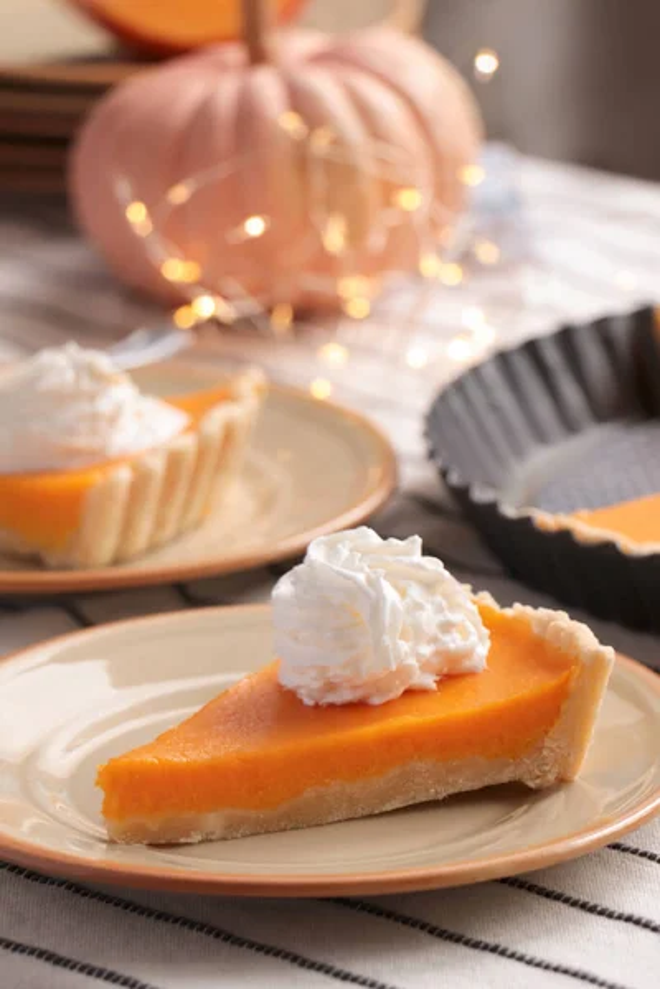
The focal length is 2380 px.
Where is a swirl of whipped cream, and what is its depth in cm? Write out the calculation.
Pixel: (372, 622)
Edges: (274, 620), (482, 623)
Size in pixels = sqrt((482 - 274)^2 + (623 - 620)^2) = 208 px
Real size: about 4.8 cm
Depth = focal length * real size / size in pixels = 2380 * 4.8 / 208 = 54.9 cm
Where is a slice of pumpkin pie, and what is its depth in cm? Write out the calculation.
Pixel: (367, 703)
Edges: (104, 792), (589, 633)
Size in pixels = sqrt((589 - 104)^2 + (792 - 633)^2) = 510 px
Real size: about 11.7 cm
Depth = focal length * real size / size in pixels = 2380 * 11.7 / 510 = 54.6 cm
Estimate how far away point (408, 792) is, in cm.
54.4
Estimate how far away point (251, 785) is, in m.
0.535
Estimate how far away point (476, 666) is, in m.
0.558
